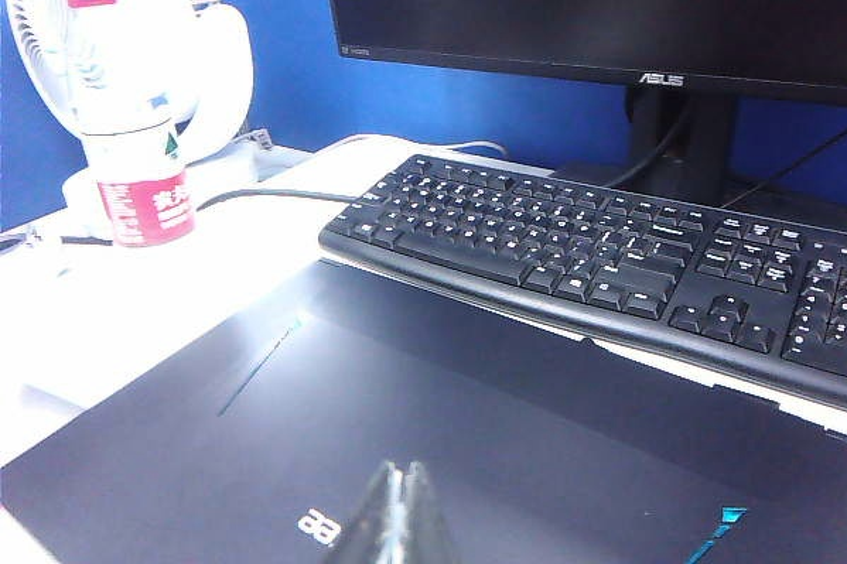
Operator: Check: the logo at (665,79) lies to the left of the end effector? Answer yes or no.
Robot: No.
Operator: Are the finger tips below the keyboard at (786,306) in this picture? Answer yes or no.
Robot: Yes.
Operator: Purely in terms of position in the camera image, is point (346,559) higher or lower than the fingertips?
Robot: Lower.
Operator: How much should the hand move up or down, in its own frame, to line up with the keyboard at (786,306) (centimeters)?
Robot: 17.0 cm down.
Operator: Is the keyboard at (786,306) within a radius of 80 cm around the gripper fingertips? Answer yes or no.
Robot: Yes.
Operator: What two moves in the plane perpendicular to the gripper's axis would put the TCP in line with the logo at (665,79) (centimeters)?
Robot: 14.2 cm right / 6.6 cm down.
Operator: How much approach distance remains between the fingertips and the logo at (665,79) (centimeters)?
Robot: 37.0 cm.
